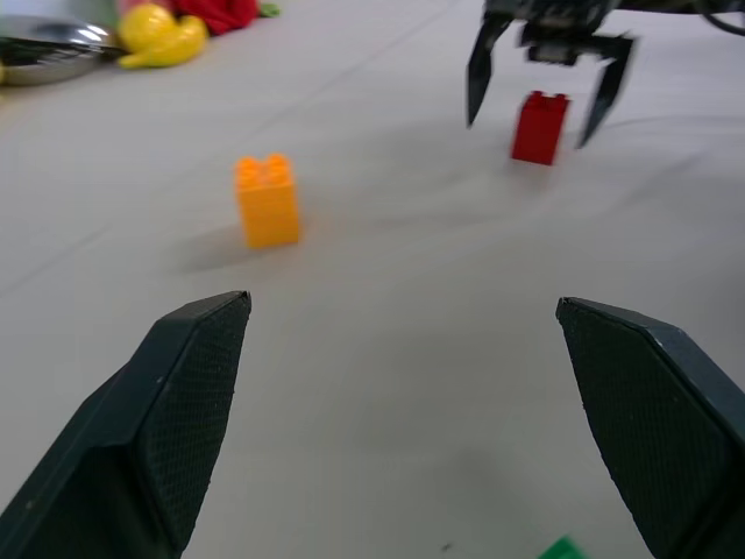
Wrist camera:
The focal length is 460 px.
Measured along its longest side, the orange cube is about 1.8 inches.
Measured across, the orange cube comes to 1.2 inches.
